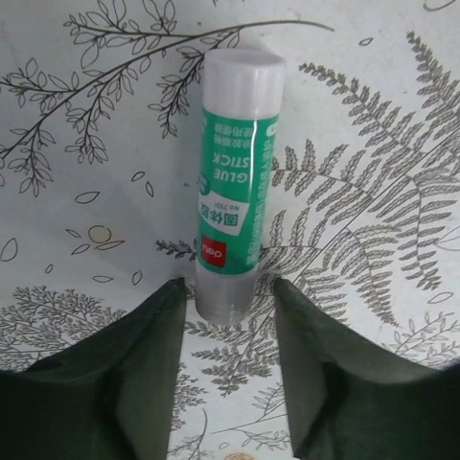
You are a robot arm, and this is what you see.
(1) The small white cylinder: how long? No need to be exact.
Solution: 8 cm
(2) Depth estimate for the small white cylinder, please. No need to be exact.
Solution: 9 cm
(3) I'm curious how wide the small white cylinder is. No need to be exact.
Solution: 2 cm
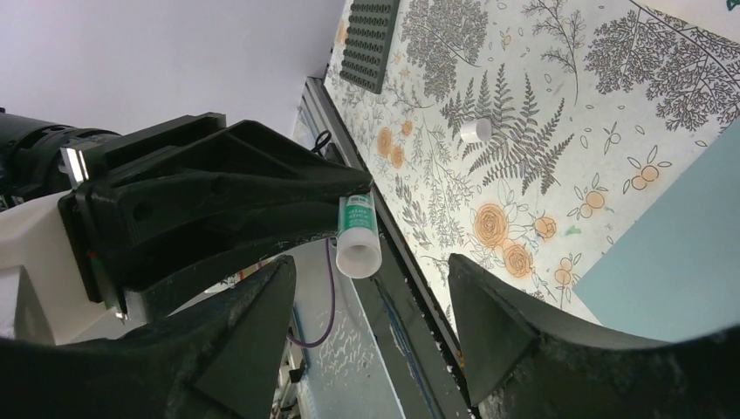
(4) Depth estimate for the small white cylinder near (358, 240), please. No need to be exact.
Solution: 16 cm
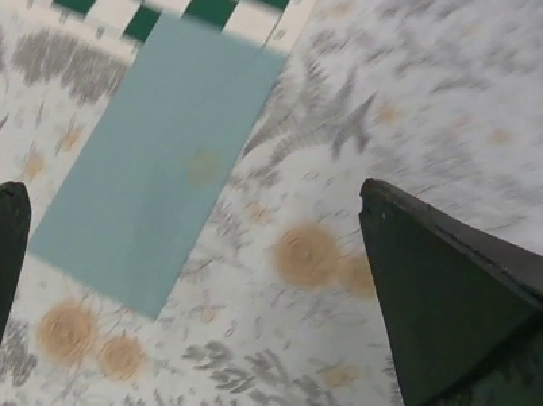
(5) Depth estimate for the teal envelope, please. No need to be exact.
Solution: 42 cm
